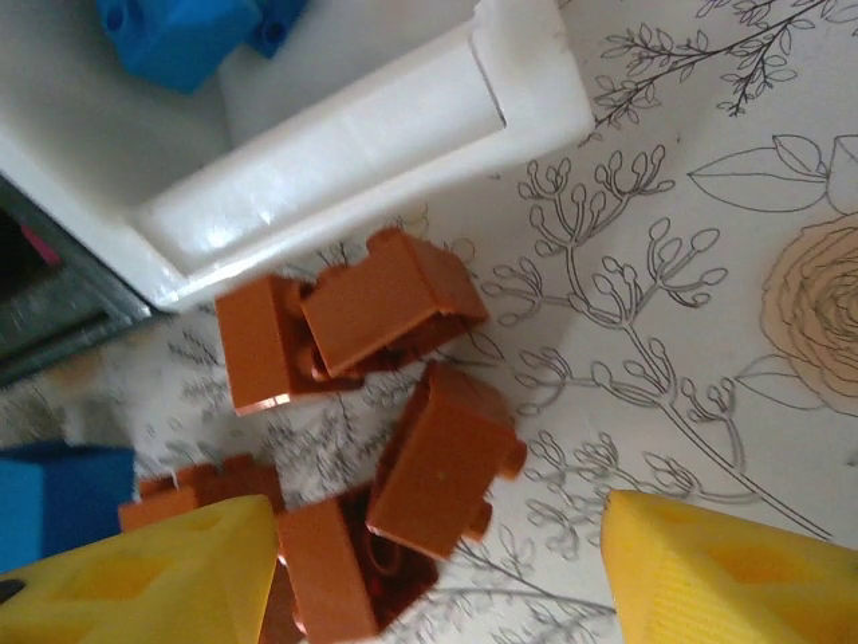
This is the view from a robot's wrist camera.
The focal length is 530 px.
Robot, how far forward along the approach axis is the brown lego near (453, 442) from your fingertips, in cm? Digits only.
1.4
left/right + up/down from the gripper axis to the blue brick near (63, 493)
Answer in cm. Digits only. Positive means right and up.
(-12.1, -5.0)
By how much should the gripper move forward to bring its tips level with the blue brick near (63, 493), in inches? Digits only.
2.4
